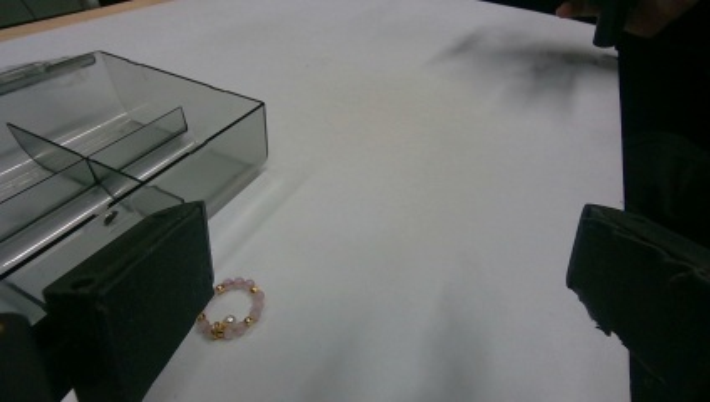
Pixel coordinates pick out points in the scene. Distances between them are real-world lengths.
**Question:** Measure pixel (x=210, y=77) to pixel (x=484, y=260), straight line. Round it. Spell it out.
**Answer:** twenty-six centimetres

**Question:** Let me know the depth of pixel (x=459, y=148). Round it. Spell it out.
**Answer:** twenty-five centimetres

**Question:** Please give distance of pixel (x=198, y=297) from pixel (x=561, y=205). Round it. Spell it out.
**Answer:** twenty-one centimetres

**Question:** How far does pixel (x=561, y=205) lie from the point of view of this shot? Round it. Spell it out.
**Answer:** twenty-two centimetres

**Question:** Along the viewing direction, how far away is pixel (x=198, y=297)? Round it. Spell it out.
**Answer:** eight centimetres

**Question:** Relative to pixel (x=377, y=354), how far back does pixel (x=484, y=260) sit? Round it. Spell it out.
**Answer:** four centimetres

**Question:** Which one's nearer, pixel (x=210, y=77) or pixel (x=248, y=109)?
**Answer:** pixel (x=248, y=109)

